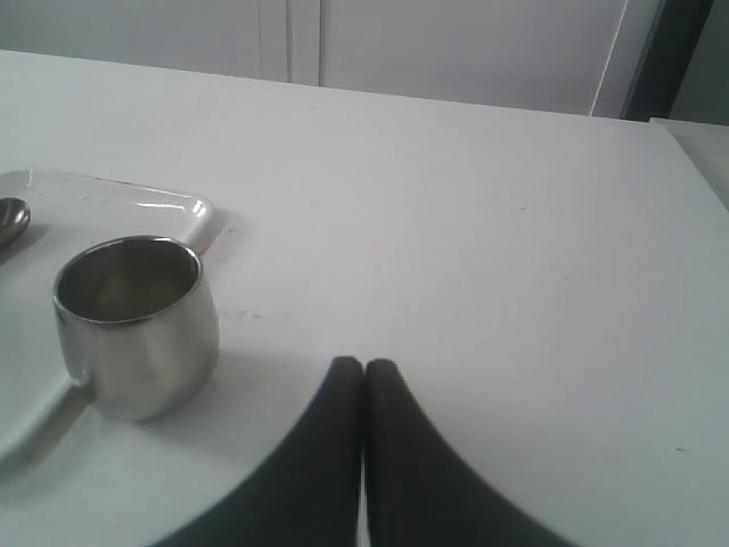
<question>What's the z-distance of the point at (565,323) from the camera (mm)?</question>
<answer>around 378 mm</answer>
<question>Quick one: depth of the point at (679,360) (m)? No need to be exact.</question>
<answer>around 0.36 m</answer>
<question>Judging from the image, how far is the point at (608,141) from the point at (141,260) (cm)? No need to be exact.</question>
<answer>around 51 cm</answer>
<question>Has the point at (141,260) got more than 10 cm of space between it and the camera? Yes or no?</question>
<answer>yes</answer>
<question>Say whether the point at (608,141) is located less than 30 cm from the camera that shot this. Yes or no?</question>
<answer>no</answer>
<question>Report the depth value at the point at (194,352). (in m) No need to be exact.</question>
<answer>around 0.30 m</answer>
